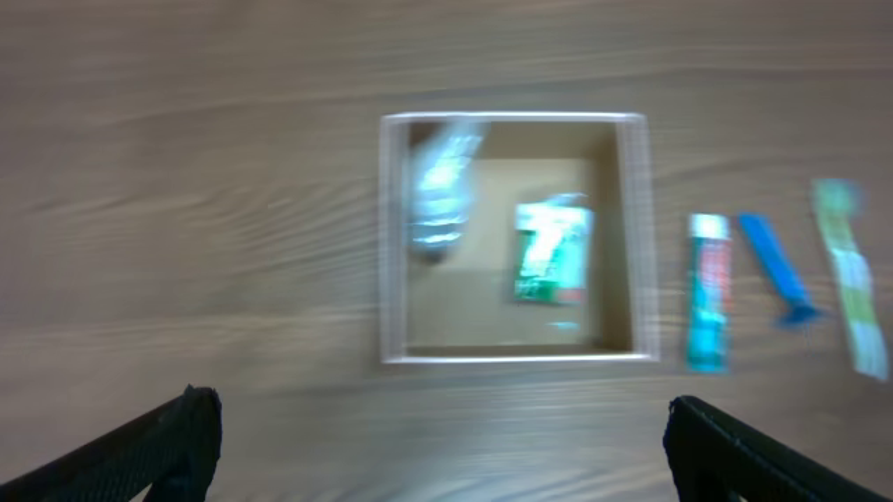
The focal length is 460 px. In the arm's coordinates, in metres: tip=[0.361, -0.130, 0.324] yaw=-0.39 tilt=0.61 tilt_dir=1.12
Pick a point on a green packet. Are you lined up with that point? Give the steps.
Green packet: pixel (550, 255)
Spot straight below the gripper: (432, 341)
Gap right in the picture ~ 0.104 m
Gap up in the picture ~ 0.078 m
Picture right, in the arm's axes = (cos(yaw), sin(yaw)) = (cos(-0.39), sin(-0.39)) = (0.925, -0.380)
Picture up, in the arm's axes = (-sin(yaw), cos(yaw)) = (0.380, 0.925)
Move = gap right * picture right + gap up * picture up = 0.104 * (0.925, -0.380) + 0.078 * (0.380, 0.925) = (0.126, 0.033) m
Target = tip + move = (0.361, -0.130) + (0.126, 0.033) = (0.487, -0.097) m
Distance to move = sqrt(0.126**2 + 0.033**2) = 0.130 m
Lined up (within 0.02 m)? 0.130 >= 0.02, so no
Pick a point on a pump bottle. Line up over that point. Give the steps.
Pump bottle: pixel (438, 195)
Spot straight below the gripper: (432, 341)
Gap right in the picture ~ 0.002 m
Gap up in the picture ~ 0.101 m
Picture right, in the arm's axes = (cos(yaw), sin(yaw)) = (cos(-0.39), sin(-0.39)) = (0.925, -0.380)
Picture up, in the arm's axes = (-sin(yaw), cos(yaw)) = (0.380, 0.925)
Move = gap right * picture right + gap up * picture up = 0.002 * (0.925, -0.380) + 0.101 * (0.380, 0.925) = (0.040, 0.093) m
Target = tip + move = (0.361, -0.130) + (0.040, 0.093) = (0.401, -0.037) m
Distance to move = sqrt(0.040**2 + 0.093**2) = 0.101 m
Lined up already (within 0.02 m)? 0.101 >= 0.02, so no
